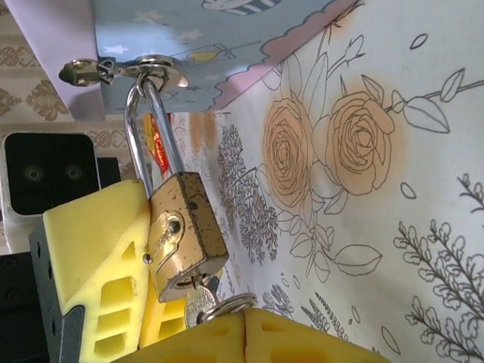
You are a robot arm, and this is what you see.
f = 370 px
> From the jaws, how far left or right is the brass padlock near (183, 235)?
Maybe 1.5 cm left.
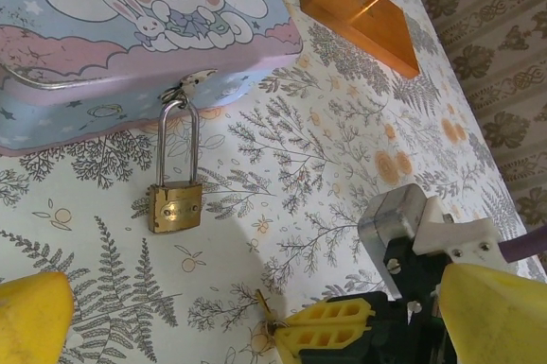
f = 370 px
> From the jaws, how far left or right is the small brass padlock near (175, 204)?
Maybe 4.2 cm left.
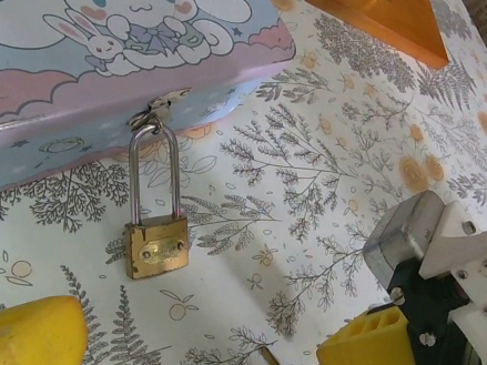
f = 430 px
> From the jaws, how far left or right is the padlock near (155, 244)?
Maybe 6.7 cm left.
